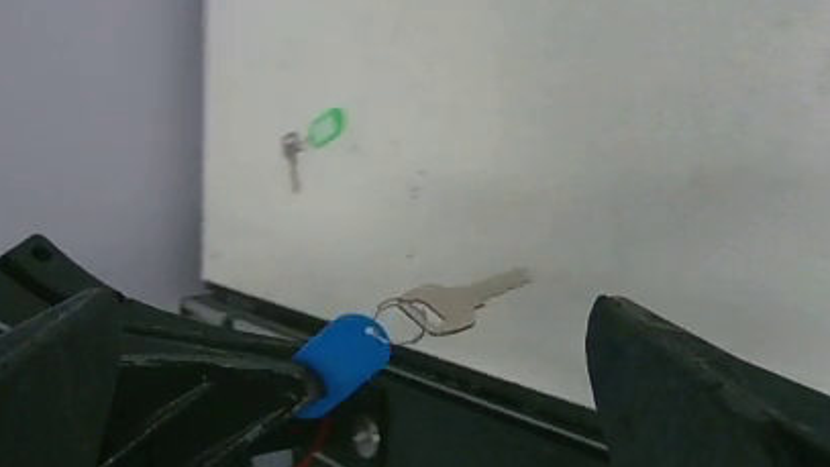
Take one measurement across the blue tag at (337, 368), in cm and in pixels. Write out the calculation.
Real size ~ 2.3 cm
Endpoints: (312, 337), (356, 391)
Size in pixels = sqrt((356 - 312)**2 + (391 - 337)**2) = 70 px
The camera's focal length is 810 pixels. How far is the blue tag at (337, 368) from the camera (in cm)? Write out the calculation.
Depth = focal length * real size / size in pixels = 810 * 2.3 / 70 = 26.6 cm
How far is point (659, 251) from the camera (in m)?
0.385
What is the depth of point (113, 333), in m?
0.142
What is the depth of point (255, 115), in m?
0.730
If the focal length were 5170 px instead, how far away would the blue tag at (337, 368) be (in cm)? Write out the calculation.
Depth = focal length * real size / size in pixels = 5170 * 2.3 / 70 = 169.9 cm
